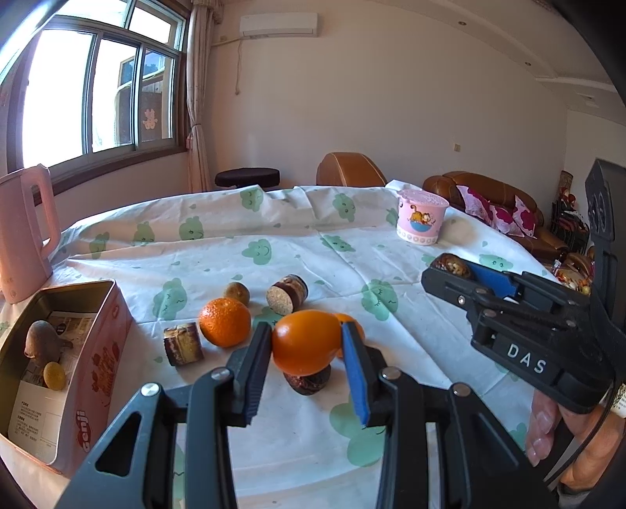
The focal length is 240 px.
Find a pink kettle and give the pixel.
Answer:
(23, 230)

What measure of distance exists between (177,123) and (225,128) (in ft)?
1.810

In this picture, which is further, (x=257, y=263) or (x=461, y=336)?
(x=257, y=263)

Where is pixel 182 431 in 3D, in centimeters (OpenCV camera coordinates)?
(-8.2, 10.8, 11.5)

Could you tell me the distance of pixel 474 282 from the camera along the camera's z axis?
118mm

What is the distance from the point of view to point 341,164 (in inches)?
53.45

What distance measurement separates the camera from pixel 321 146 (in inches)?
88.84

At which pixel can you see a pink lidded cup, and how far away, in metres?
[422, 215], 0.378 metres

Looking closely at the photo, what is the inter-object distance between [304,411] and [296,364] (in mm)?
70

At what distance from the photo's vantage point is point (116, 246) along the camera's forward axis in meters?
0.319

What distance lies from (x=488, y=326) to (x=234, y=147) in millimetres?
2660

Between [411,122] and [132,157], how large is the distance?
2627 mm

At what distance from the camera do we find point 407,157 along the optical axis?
7.443 feet

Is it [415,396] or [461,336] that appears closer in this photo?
[415,396]

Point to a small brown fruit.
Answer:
[237, 293]

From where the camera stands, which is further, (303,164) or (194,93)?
(303,164)

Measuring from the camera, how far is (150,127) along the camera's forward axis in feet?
4.708

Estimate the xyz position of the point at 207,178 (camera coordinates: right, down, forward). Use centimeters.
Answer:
(-99.1, -90.3, 215.0)

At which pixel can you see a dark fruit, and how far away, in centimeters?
(307, 381), 15.0 centimeters

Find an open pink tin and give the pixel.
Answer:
(98, 372)

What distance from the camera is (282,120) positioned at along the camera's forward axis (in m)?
2.112

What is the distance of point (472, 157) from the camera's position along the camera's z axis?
7.164ft
